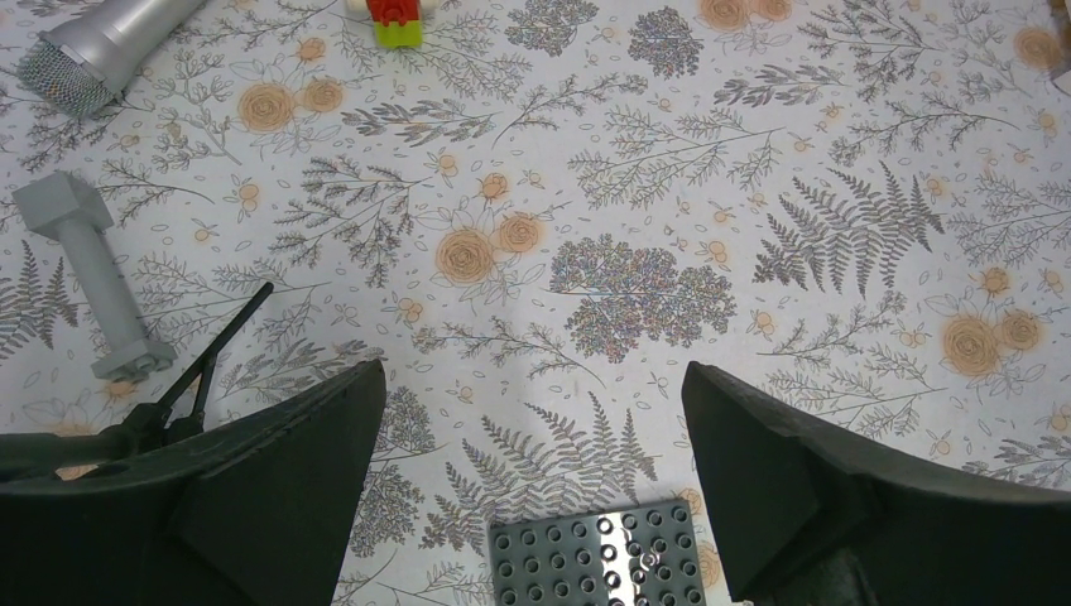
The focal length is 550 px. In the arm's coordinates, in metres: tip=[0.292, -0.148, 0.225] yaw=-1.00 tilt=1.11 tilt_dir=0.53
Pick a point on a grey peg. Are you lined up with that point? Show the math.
Grey peg: pixel (61, 202)
Spot straight below the gripper: (509, 412)
Gap right in the image: about -0.281 m
Gap up in the image: about 0.126 m
Image right, in the arm's axes = (cos(yaw), sin(yaw)) = (cos(-1.00), sin(-1.00)) = (0.540, -0.841)
Image up, in the arm's axes = (-sin(yaw), cos(yaw)) = (0.841, 0.540)
Move = gap right * image right + gap up * image up = -0.281 * (0.540, -0.841) + 0.126 * (0.841, 0.540) = (-0.046, 0.304) m
Goal = tip + move = (0.292, -0.148) + (-0.046, 0.304) = (0.246, 0.156) m
Distance to move = sqrt((-0.046)^2 + 0.304^2) = 0.307 m
Lined up (within 0.02 m)? 0.307 >= 0.02, so no
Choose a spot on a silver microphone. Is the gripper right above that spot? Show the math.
Silver microphone: pixel (80, 63)
Spot straight below the gripper: (509, 412)
Gap right in the image: about -0.276 m
Gap up in the image: about 0.215 m
Image right, in the arm's axes = (cos(yaw), sin(yaw)) = (cos(-1.00), sin(-1.00)) = (0.540, -0.841)
Image up, in the arm's axes = (-sin(yaw), cos(yaw)) = (0.841, 0.540)
Move = gap right * image right + gap up * image up = -0.276 * (0.540, -0.841) + 0.215 * (0.841, 0.540) = (0.032, 0.348) m
Goal = tip + move = (0.292, -0.148) + (0.032, 0.348) = (0.324, 0.200) m
Distance to move = sqrt(0.032^2 + 0.348^2) = 0.349 m
Lined up (within 0.02 m)? 0.349 >= 0.02, so no
